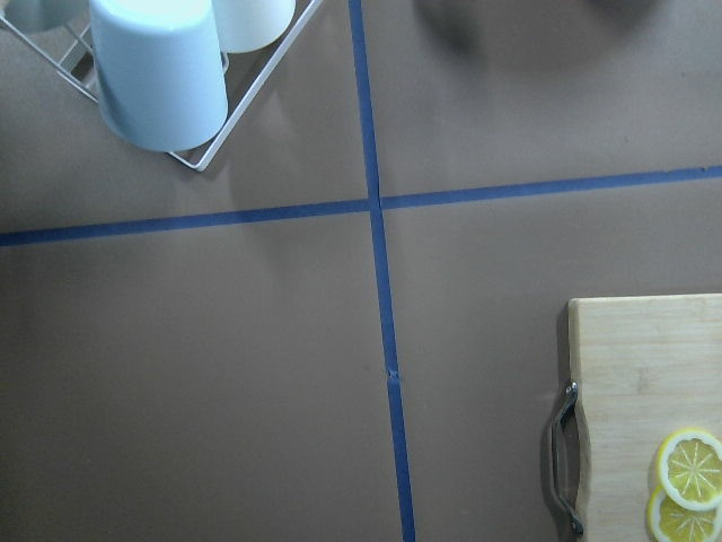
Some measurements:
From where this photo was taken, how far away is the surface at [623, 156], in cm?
42.0 cm
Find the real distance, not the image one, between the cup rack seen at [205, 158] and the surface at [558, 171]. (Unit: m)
0.278 m
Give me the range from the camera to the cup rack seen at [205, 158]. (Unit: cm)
40.4 cm
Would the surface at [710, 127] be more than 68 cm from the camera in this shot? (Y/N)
N
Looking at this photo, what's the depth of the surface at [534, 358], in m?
0.413 m
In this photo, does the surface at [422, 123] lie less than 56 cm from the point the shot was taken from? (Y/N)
Y
